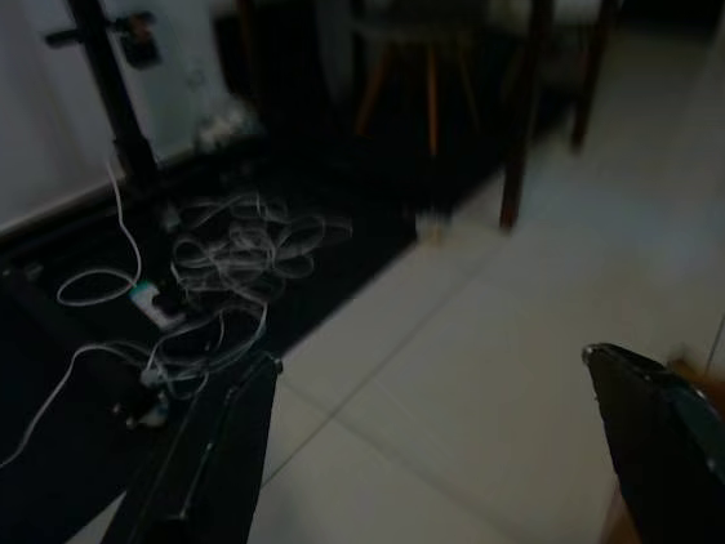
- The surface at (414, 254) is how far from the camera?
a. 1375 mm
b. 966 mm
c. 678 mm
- a
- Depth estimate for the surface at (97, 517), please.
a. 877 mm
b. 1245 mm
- a
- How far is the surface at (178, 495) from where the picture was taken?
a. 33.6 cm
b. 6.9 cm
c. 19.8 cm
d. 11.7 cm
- b
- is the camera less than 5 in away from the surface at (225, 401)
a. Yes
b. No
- a
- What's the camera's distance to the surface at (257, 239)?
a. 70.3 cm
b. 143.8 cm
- b
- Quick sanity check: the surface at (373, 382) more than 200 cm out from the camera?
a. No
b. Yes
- a
